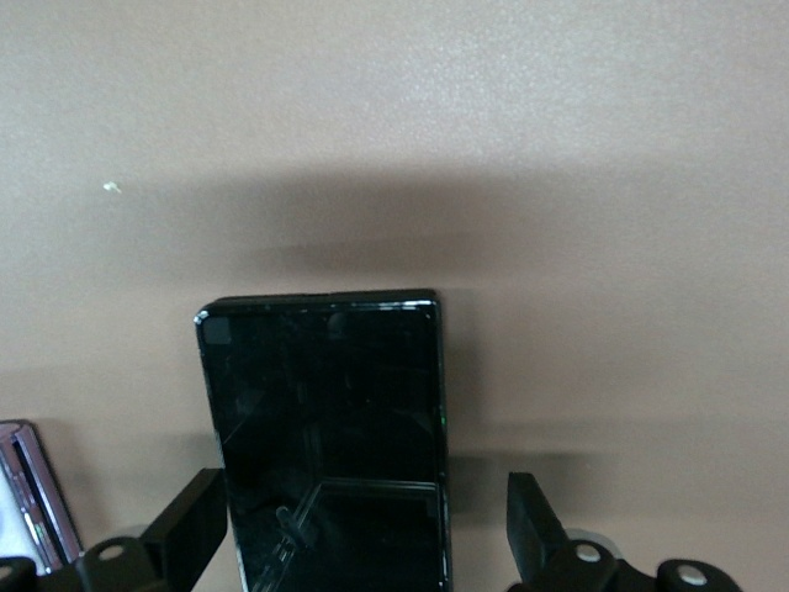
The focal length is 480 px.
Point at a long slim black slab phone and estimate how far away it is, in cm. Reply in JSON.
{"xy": [328, 419], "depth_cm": 13.7}
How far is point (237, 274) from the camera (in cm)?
13.8
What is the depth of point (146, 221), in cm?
13.5
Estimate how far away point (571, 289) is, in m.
0.130
